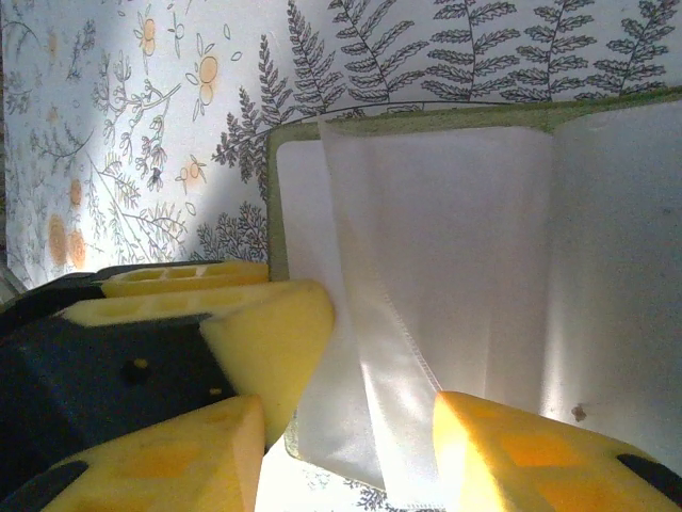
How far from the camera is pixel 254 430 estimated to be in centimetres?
8.5

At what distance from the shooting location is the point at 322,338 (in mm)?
117

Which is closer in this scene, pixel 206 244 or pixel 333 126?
pixel 333 126

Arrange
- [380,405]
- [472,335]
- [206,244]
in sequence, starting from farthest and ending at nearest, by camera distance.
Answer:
[206,244]
[380,405]
[472,335]

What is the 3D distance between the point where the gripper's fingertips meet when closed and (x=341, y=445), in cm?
5.2

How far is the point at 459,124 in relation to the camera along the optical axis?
10.3 centimetres

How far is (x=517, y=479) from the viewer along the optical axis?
2.27 inches

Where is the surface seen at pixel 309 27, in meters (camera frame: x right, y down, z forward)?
(-0.012, -0.077, 0.139)

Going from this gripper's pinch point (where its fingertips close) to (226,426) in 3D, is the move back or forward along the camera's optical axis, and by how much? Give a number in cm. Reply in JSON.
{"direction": "back", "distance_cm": 1.8}

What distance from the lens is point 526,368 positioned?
0.320 ft

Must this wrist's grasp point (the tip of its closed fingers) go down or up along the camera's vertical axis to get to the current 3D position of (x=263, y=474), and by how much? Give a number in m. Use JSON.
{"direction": "down", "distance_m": 0.057}

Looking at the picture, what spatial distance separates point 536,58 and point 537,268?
49 mm

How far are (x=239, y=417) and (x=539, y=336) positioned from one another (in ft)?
0.224

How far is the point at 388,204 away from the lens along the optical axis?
113 mm

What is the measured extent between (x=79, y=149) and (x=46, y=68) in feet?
0.268

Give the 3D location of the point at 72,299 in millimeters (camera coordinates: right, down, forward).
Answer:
(-77, 12, 117)

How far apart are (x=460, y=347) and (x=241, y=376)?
0.055 m

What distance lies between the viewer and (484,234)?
0.100 meters

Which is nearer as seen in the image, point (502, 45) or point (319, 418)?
point (502, 45)

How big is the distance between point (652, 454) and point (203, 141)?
0.602 feet

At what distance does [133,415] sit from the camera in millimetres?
85

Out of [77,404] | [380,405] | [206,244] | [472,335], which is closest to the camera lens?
[77,404]

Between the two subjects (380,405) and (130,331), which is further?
(380,405)

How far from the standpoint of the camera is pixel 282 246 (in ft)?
0.453

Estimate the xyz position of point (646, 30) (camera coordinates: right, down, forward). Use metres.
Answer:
(0.061, -0.045, 0.083)

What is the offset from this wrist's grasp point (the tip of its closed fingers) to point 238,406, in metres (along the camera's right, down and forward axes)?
(-0.022, -0.006, -0.011)

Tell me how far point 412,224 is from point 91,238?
0.805 ft
